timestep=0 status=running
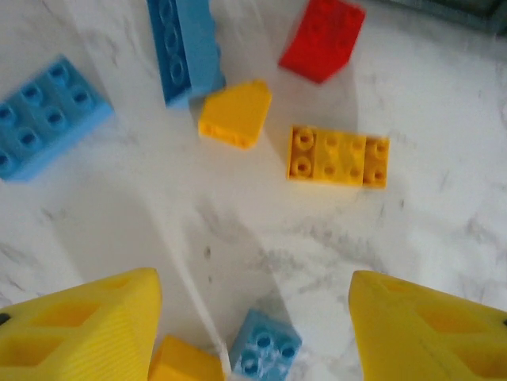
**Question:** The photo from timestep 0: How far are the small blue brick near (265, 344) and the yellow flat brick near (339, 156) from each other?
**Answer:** 4.5 inches.

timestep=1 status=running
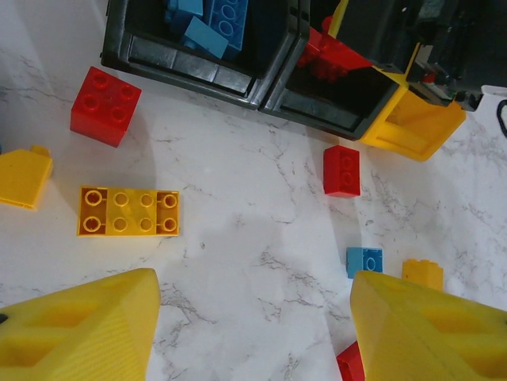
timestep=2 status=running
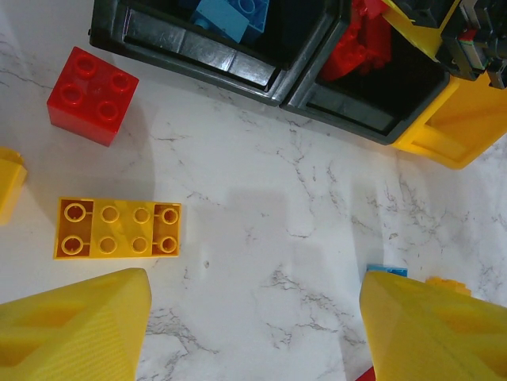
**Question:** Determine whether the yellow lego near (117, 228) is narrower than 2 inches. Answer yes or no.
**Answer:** Yes.

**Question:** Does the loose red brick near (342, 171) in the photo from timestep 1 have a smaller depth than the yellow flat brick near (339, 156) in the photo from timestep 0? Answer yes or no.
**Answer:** No.

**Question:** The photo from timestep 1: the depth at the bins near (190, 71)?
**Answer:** 8.8 inches.

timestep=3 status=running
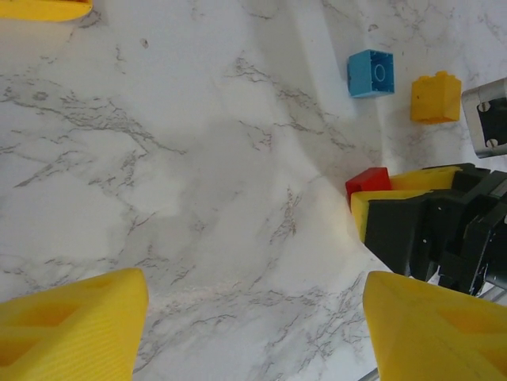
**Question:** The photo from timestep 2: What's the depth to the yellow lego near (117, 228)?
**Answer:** 6.5 inches.

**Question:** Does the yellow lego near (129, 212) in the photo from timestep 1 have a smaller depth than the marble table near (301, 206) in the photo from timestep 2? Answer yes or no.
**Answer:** Yes.

